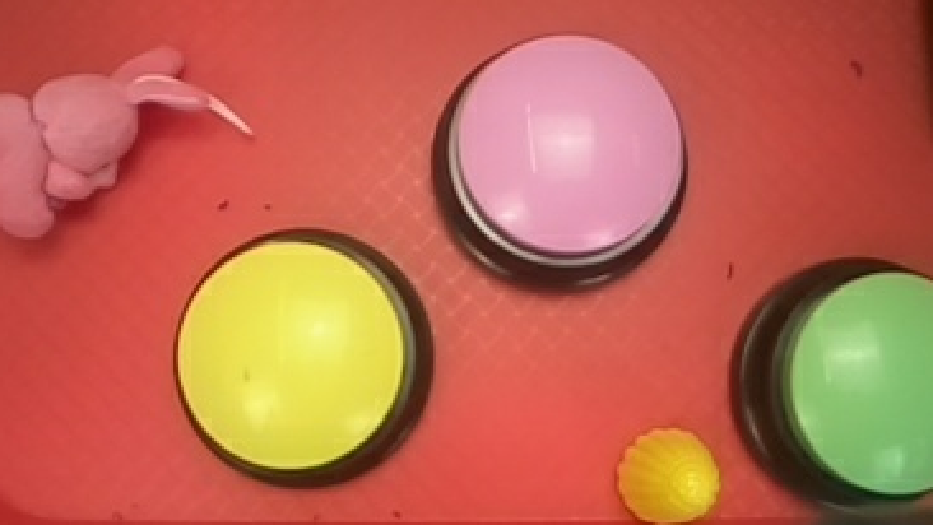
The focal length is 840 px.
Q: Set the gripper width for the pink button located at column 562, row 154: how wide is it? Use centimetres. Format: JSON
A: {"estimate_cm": 7.8}
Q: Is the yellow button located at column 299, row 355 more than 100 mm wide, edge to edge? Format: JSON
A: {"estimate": false}
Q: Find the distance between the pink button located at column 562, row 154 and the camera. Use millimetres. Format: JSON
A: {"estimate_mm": 272}
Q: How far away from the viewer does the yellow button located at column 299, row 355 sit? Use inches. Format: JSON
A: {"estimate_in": 10.2}
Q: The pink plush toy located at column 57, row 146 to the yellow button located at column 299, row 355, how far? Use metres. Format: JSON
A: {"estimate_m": 0.105}
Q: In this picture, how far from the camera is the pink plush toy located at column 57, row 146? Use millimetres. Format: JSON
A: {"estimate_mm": 266}
